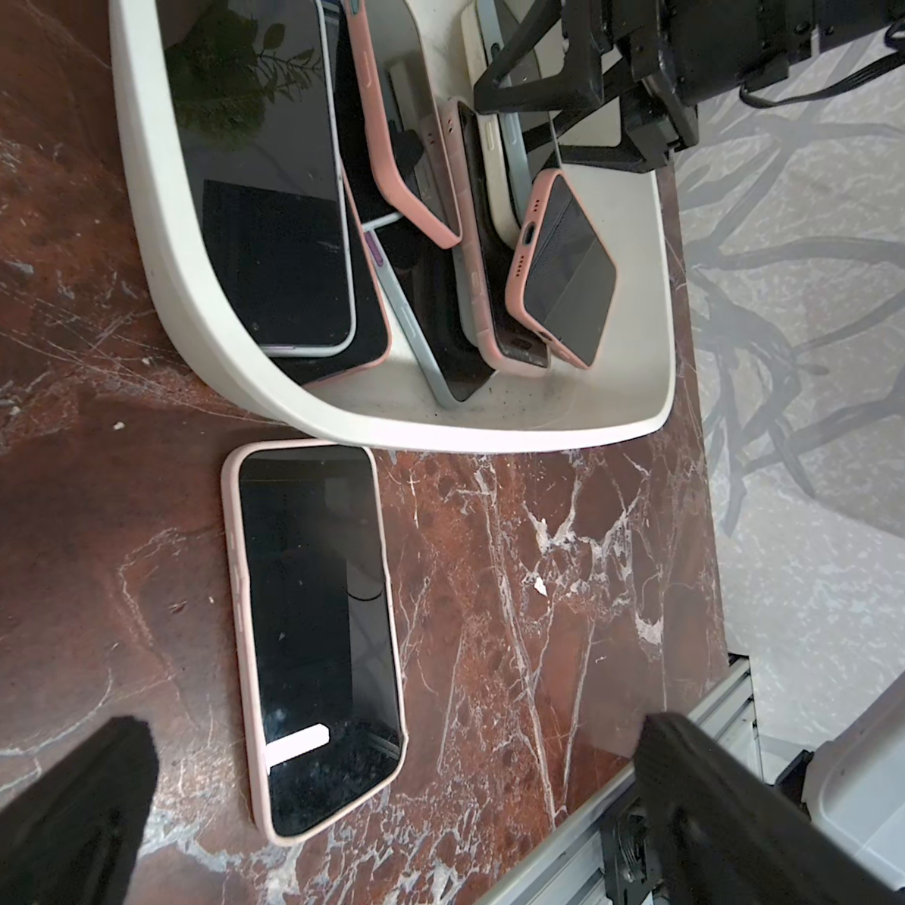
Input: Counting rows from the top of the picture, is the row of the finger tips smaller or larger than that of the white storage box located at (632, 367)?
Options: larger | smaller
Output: larger
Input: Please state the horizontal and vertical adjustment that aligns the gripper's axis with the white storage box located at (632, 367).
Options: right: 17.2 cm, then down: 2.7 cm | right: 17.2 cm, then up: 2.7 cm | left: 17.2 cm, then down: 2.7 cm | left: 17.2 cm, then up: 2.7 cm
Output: right: 17.2 cm, then down: 2.7 cm
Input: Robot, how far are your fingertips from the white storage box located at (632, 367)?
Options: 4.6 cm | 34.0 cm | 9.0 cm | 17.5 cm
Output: 34.0 cm
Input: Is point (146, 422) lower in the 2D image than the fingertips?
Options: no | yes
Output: no
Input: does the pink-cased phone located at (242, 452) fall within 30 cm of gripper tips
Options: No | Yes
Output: Yes
